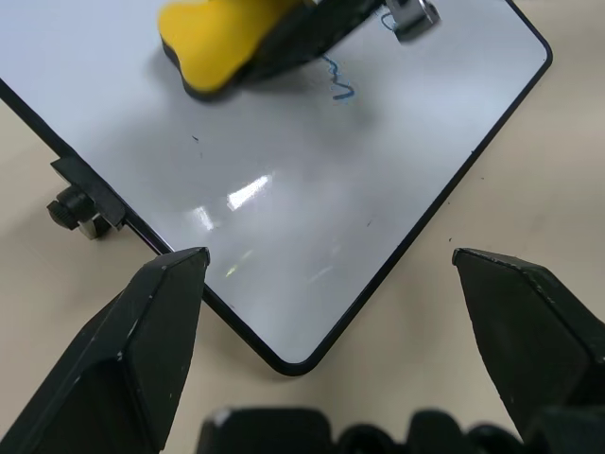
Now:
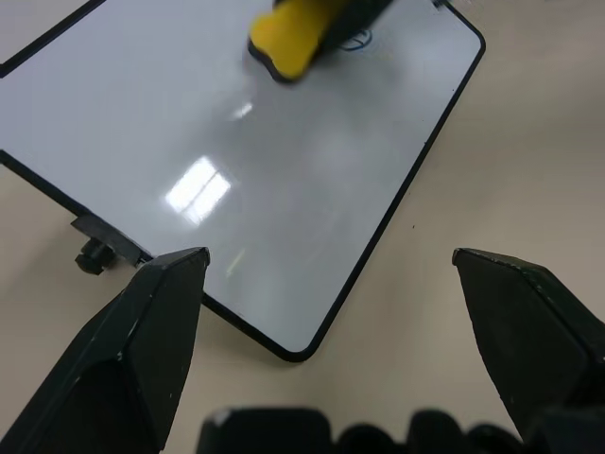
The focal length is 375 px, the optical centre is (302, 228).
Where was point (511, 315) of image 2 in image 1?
on the gripper
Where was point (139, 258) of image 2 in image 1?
[123, 218]
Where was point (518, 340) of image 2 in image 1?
on the gripper
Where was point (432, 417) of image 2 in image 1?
on the gripper
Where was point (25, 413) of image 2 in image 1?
on the gripper
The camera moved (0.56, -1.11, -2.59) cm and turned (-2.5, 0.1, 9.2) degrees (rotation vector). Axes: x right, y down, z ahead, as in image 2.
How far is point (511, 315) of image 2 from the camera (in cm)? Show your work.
Match in image 1: it moves with the camera, so can't triangulate
Estimated depth: about 7.7 cm
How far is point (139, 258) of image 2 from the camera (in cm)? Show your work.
Match in image 1: (123, 218)
Lens distortion: small
Corrected for the turn = (123, 218) rotated by (2.5, -0.1, -9.2) degrees = (122, 231)
Parallax in y = 231 - 258 = -27 px
Pixels from centre = 231 - 228 = 3 px
Depth = (focal length * move down - pixels from centre * move ahead) / parallax = (375 * (-1.11) - 3 * (-2.59)) / (-27) = (-416.25 - (-7.77)) / (-27) = -408.48 / (-27) = 15.1 cm
